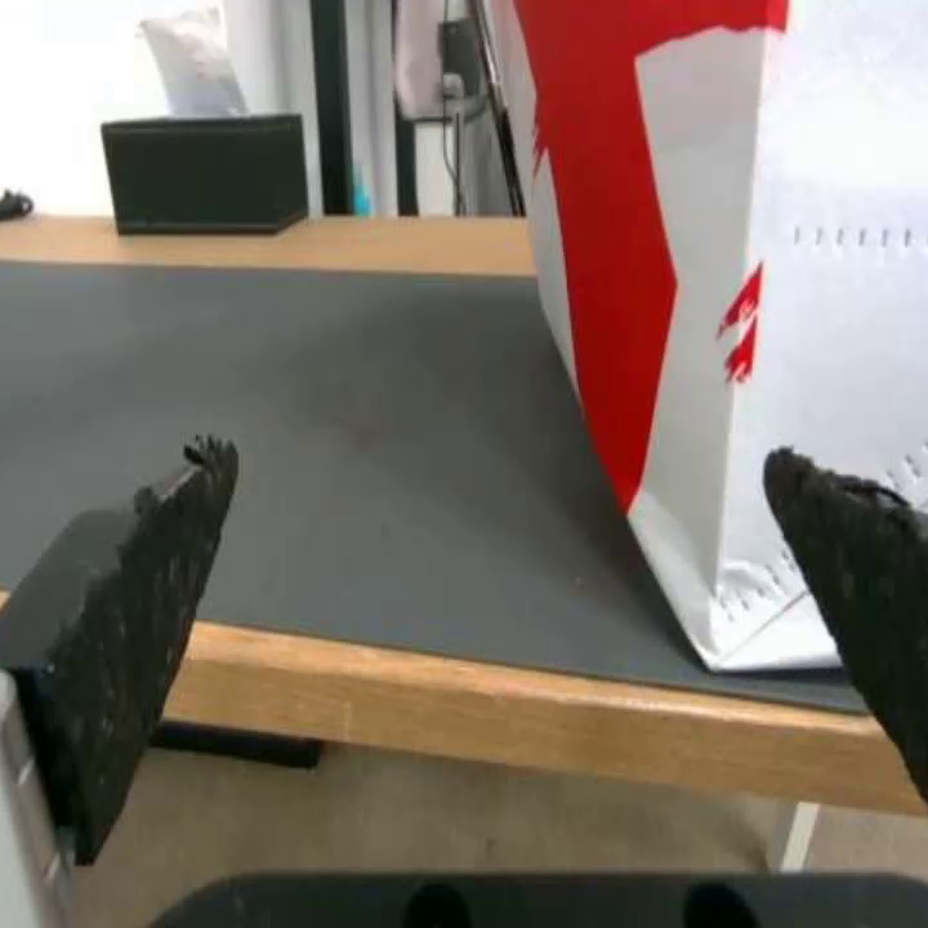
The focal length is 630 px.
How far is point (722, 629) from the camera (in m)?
0.20
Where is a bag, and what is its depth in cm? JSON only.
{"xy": [798, 201], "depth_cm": 15.9}
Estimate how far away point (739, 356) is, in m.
0.17
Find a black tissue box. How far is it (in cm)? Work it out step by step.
Position in the image: (183, 175)
Opposite edges: (110, 179), (304, 173)
Apparent span = sqrt((304 - 110)^2 + (179 - 173)^2) = 194 px
Physical span: about 22.4 cm
Depth = focal length * physical span / apparent span = 630 * 22.4 / 194 = 72.7 cm
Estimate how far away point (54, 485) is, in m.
0.30
